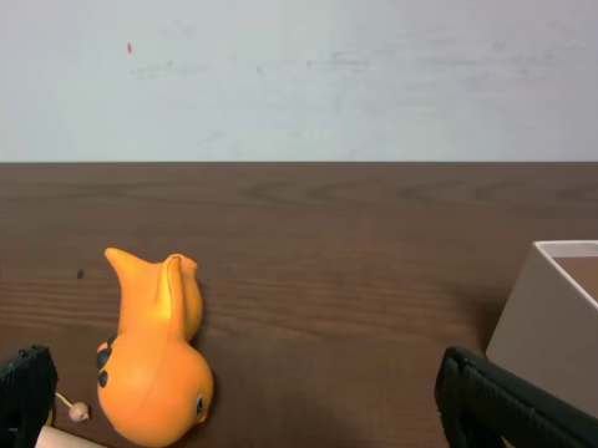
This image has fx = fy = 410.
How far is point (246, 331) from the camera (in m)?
0.325
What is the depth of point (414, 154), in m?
0.583
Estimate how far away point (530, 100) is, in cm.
53.1
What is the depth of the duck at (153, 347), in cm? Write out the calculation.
Real span: about 5.6 cm
Opposite edges: (99, 347), (193, 347)
Span in pixels = 193 - 99 = 94 px
Depth = focal length * real span / span in pixels = 410 * 5.6 / 94 = 24.4 cm
